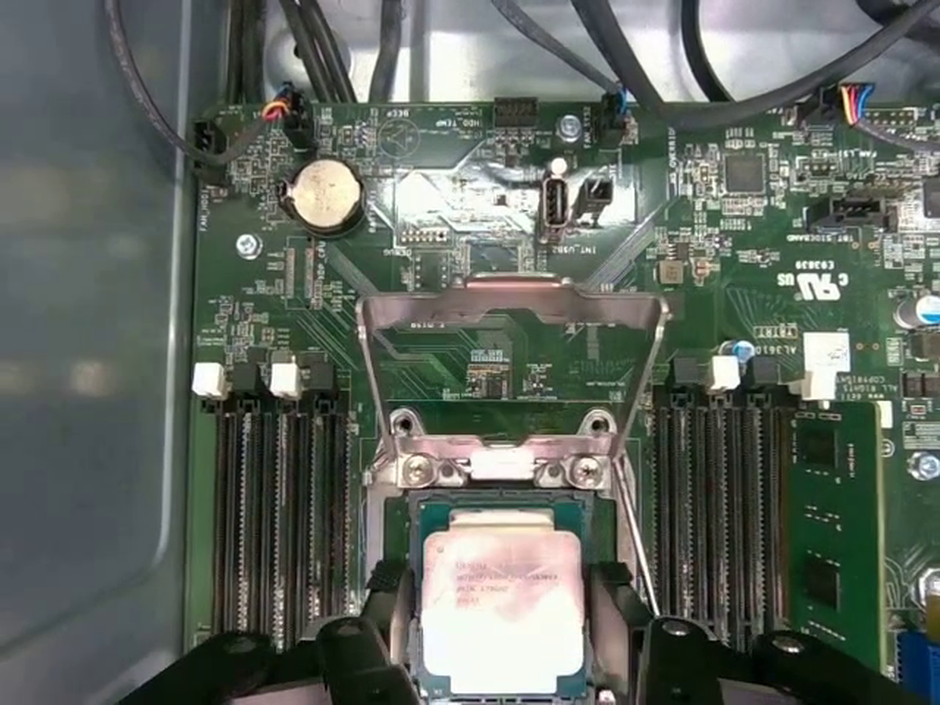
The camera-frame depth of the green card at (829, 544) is 143mm.
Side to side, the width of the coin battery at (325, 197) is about 22mm.
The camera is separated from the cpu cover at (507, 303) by 167mm.
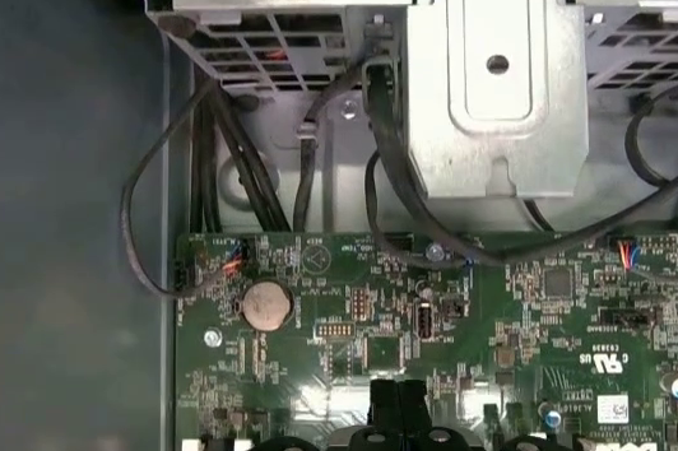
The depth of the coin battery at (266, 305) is 208mm.
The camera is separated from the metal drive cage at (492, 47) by 135mm.
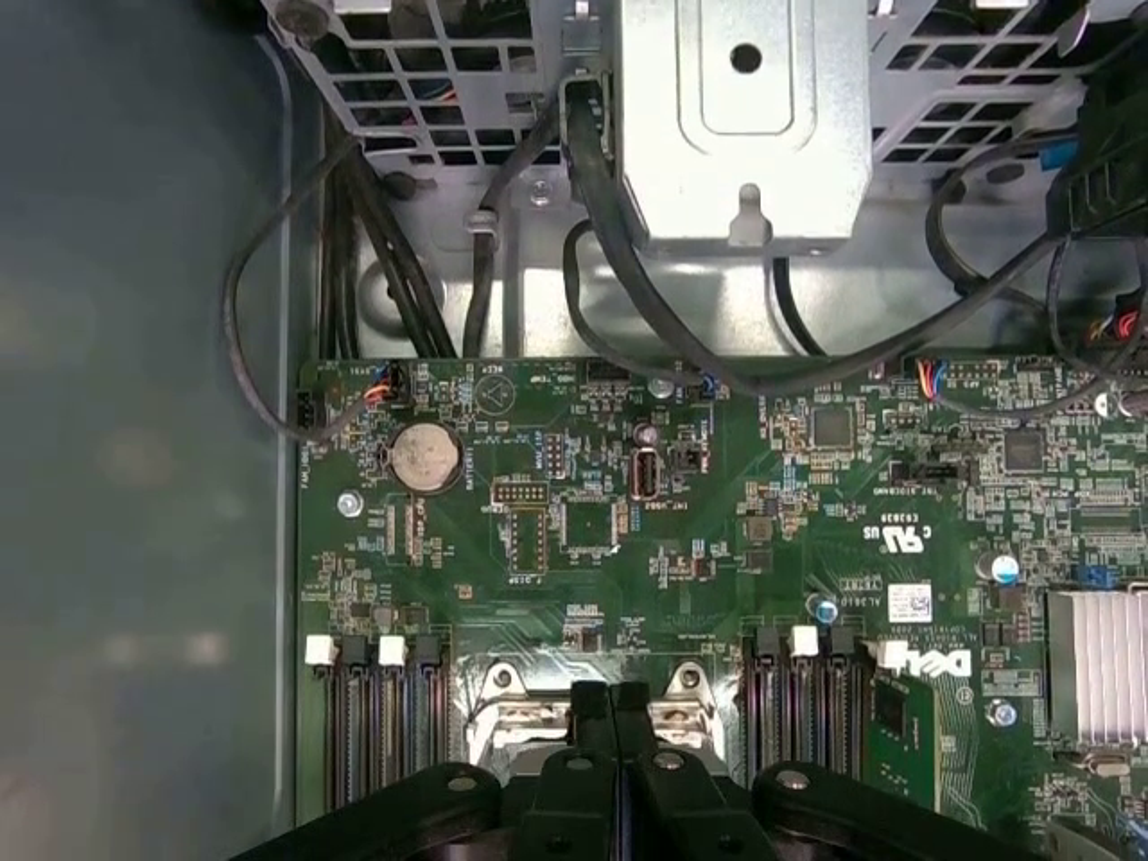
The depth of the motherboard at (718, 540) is 214mm.
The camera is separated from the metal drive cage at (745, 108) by 136mm.
